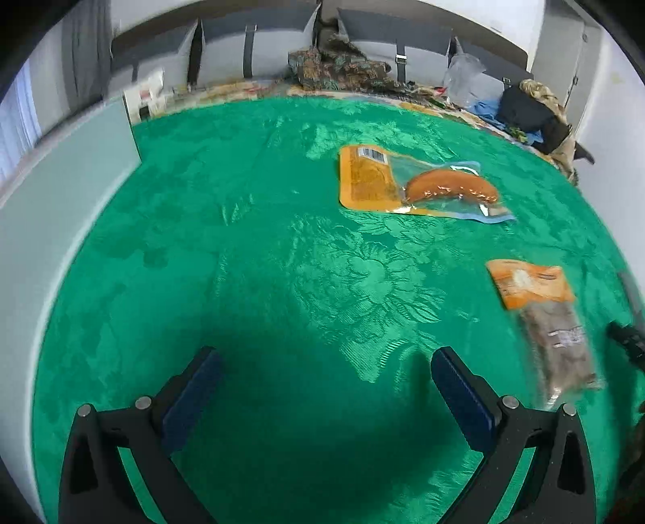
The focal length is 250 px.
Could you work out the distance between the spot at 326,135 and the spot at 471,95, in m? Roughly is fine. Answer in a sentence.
The actual distance between the spot at 326,135 and the spot at 471,95 is close to 1.11 m.

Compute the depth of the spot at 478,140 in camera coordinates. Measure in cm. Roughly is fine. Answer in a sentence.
The z-distance from the camera to the spot at 478,140 is 34 cm.

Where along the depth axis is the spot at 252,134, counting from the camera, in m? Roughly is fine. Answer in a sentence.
The z-distance from the camera to the spot at 252,134 is 0.26 m.

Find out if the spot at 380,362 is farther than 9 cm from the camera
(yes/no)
yes

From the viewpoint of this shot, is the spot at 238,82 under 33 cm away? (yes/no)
no

